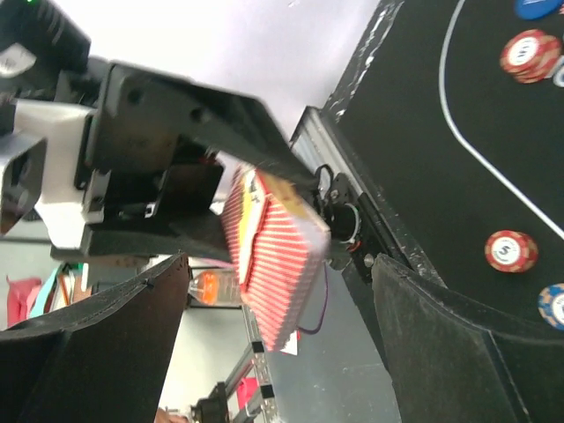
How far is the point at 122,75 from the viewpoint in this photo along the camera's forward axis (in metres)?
0.153

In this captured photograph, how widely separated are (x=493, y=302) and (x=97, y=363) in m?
0.388

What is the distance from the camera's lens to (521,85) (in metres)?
0.351

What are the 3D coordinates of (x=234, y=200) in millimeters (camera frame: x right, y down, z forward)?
(-29, -9, 213)

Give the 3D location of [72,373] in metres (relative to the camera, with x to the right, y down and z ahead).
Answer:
(-0.041, 0.031, 0.067)

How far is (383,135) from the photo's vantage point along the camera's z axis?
1.752 ft

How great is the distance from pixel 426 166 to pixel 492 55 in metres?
0.143

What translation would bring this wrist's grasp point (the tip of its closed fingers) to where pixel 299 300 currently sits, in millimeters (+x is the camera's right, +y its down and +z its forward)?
(9, 19, 6)

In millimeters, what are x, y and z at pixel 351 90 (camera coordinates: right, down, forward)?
(124, -225, 623)

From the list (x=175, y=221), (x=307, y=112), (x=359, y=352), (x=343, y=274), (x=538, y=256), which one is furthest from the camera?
(x=307, y=112)

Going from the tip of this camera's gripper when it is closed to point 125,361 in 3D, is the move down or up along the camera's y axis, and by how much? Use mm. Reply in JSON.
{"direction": "down", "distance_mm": 18}

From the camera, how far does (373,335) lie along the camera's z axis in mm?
513

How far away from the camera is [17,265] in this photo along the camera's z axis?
252.4 centimetres

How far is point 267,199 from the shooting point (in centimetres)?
16.9

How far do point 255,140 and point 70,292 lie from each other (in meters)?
2.632

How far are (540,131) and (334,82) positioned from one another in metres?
0.426

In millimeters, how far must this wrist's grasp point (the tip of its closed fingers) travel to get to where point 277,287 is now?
20

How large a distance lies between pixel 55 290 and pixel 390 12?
8.509ft

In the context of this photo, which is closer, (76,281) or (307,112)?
(307,112)

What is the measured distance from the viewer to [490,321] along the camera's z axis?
0.249 ft

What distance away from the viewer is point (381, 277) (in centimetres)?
13.4

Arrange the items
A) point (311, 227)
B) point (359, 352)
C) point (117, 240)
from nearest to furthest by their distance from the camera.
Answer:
1. point (311, 227)
2. point (117, 240)
3. point (359, 352)

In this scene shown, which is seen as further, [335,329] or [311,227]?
[335,329]

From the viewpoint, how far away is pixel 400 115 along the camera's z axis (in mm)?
504

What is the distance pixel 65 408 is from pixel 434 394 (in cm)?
8.4

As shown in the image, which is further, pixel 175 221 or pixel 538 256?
pixel 538 256

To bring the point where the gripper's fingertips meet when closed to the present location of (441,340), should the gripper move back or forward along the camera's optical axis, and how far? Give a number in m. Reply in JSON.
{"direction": "back", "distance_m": 0.066}
